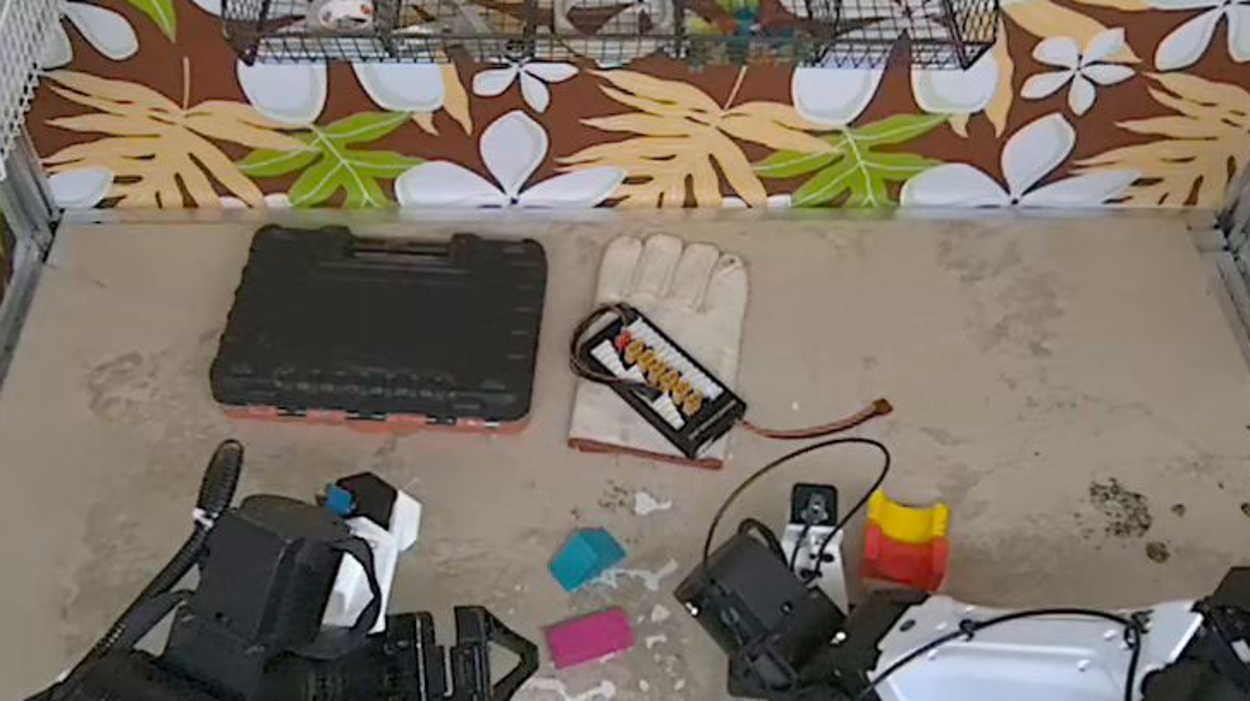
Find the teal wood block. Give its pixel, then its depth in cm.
(576, 562), 97.7 cm
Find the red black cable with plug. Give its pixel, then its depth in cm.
(882, 406), 108.4 cm
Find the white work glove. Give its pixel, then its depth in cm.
(693, 291), 115.3 cm
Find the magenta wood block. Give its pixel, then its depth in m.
(602, 634), 0.962 m
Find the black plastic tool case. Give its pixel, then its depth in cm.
(322, 323), 109.4 cm
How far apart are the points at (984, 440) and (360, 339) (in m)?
0.54
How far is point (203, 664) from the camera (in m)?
0.60
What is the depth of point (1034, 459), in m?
1.06
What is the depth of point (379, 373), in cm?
103.5
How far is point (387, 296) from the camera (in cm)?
112.1
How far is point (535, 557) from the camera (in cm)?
99.6
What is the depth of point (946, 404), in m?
1.09
